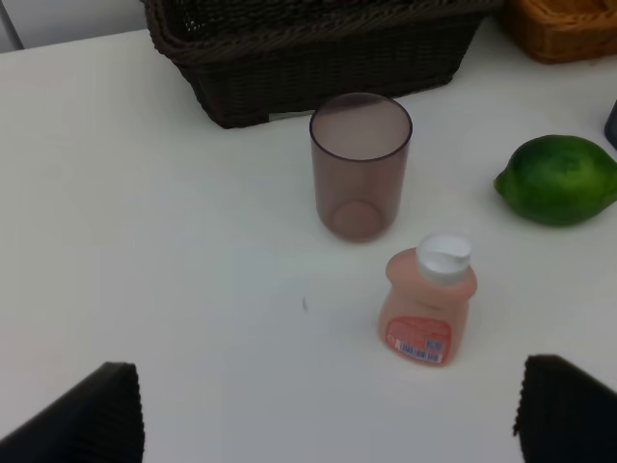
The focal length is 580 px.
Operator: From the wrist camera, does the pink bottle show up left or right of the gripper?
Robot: Right.
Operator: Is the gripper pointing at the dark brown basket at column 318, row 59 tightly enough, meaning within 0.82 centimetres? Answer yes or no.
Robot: No.
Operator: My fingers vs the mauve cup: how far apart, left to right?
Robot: Right: 2.8 centimetres.
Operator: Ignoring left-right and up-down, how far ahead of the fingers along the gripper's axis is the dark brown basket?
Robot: 40.4 centimetres.
